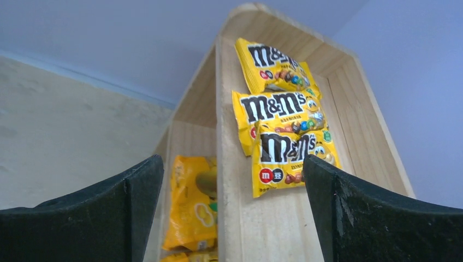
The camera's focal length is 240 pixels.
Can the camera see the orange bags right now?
yes

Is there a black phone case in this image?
no

